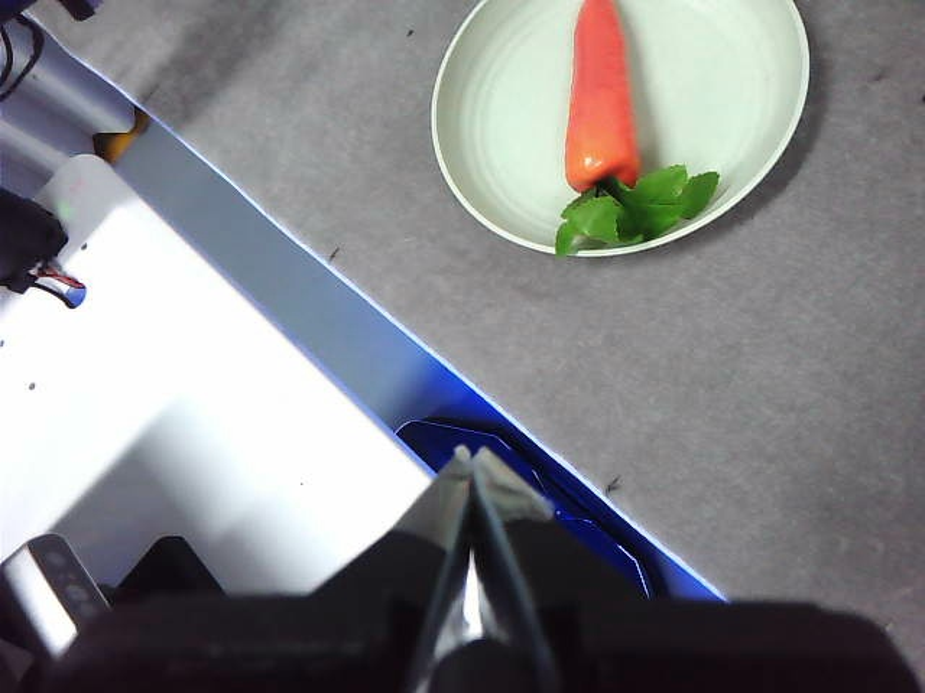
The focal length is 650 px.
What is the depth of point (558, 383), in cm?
34.5
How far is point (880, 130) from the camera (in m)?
0.328
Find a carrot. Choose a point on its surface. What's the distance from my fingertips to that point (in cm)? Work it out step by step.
Where the fingertips would meet: at (473, 470), depth ≈ 13.4 cm
Carrot: at (601, 150), depth ≈ 32.6 cm
Forward = object depth − fingertip depth = 32.6 − 13.4 = 19.2 cm
Right of the fingertips ≈ 6.4 cm
Down from the fingertips ≈ -12.3 cm
Total distance = √(forward² + right² + down²) = √(19.2² + 6.4² + (-12.3)²) = 23.7 cm
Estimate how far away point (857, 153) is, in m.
0.328
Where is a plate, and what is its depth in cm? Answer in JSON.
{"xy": [720, 65], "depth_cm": 35.6}
